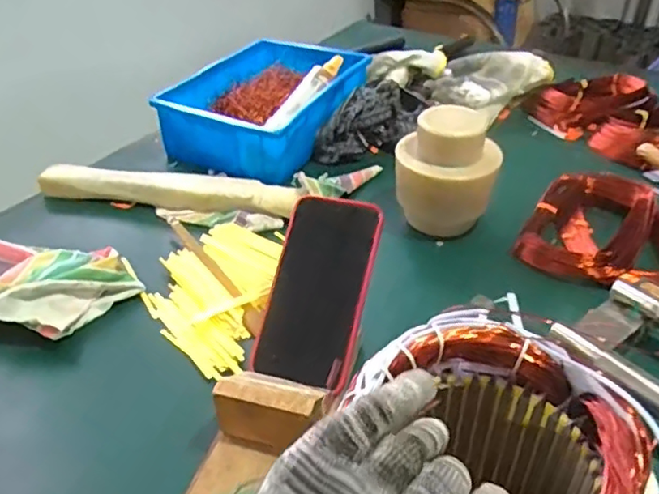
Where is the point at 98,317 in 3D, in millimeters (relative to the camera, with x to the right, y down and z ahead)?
(-222, 68, 580)

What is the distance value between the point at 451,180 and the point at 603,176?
191 mm

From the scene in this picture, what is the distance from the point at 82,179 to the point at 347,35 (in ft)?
2.458

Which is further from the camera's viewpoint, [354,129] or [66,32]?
[66,32]

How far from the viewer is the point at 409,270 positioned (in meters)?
0.622

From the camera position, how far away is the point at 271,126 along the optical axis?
778mm

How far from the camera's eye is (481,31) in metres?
1.810

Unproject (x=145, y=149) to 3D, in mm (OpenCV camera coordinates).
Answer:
(-257, -137, 845)

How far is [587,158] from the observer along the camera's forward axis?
831 mm

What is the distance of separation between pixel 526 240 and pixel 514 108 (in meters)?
0.369

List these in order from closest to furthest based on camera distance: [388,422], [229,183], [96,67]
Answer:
1. [388,422]
2. [229,183]
3. [96,67]

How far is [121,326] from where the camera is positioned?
57.1cm

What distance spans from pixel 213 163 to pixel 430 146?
1.001ft

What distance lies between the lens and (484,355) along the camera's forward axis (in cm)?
32.9

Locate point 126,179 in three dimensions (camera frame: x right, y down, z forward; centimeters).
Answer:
(-24.7, -8.2, 73.2)

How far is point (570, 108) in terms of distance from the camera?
2.934 feet

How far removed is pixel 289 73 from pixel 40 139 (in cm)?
102.9

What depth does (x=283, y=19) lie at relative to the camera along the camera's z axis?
6.140 feet

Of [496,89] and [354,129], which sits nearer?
[354,129]

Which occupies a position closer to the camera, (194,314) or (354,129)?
(194,314)

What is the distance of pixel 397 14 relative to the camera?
1942 millimetres

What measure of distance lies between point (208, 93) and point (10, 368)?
493mm

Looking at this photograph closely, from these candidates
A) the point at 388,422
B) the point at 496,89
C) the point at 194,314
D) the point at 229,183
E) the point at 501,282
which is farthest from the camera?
the point at 496,89
